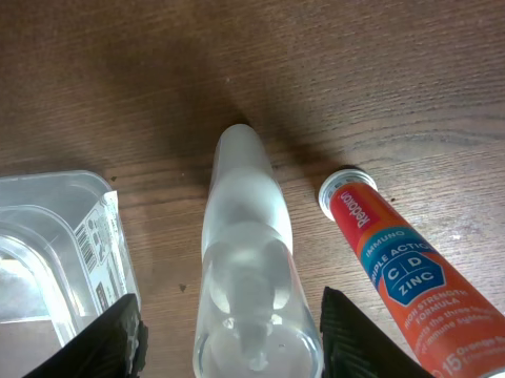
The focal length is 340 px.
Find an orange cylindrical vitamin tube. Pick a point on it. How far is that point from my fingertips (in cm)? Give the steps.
Where the fingertips would meet: at (216, 312), depth ~ 9.5 cm
Orange cylindrical vitamin tube: at (400, 274), depth ~ 12.3 cm
Forward = object depth - fingertip depth = 12.3 - 9.5 = 2.8 cm
Right of the fingertips ~ 6.7 cm
Down from the fingertips ~ -0.3 cm
Distance = sqrt(forward**2 + right**2 + down**2) = sqrt(2.8**2 + 6.7**2 + (-0.3)**2) = 7.3 cm
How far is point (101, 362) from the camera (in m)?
0.069
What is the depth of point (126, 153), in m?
0.206
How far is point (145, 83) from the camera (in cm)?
19.1
